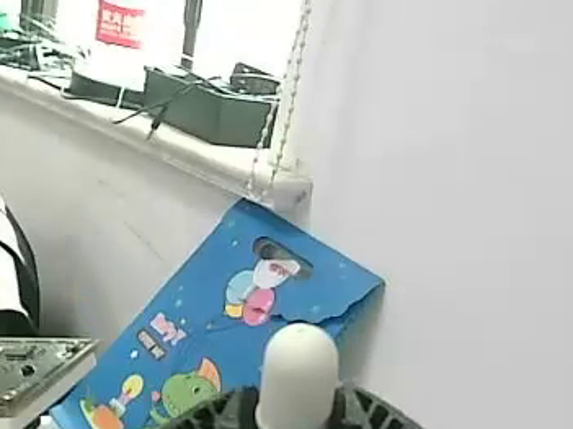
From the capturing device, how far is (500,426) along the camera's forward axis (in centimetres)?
50.9

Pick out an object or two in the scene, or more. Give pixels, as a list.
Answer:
- white stick (293, 359)

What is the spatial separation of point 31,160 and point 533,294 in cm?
80.6

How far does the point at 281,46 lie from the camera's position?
0.855m

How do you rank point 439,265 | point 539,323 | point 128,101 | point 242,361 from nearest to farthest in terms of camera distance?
point 539,323 → point 439,265 → point 242,361 → point 128,101

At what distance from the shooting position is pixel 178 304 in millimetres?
681

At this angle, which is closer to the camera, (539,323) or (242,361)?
(539,323)

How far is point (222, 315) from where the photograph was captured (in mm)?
647

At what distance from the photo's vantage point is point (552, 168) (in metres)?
0.489

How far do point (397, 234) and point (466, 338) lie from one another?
102 millimetres

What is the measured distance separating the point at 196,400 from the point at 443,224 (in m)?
0.250

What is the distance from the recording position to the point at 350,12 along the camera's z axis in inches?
24.85

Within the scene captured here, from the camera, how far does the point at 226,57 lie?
0.929 meters

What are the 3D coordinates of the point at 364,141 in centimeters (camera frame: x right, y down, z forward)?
(6.5, -6.1, 61.3)

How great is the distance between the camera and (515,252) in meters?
0.506

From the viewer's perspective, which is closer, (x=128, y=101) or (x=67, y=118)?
(x=128, y=101)

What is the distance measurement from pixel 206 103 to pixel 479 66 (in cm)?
33.4

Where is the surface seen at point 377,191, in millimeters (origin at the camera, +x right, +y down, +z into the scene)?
(75, -19, 601)
